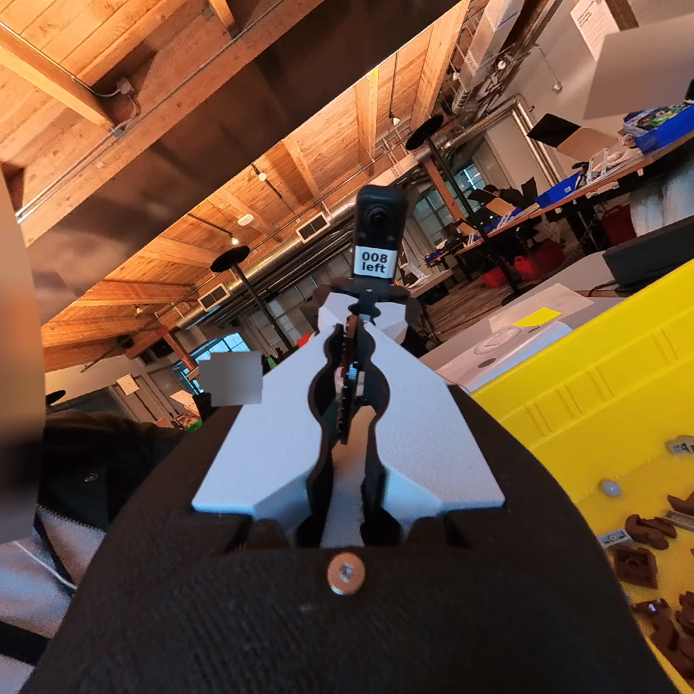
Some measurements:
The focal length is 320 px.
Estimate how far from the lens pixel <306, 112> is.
307.9 cm

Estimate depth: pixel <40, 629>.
25.9 cm

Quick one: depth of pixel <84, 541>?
31.7 cm

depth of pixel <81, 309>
504.6 cm

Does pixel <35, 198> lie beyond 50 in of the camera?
Yes

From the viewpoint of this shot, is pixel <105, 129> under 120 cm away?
No

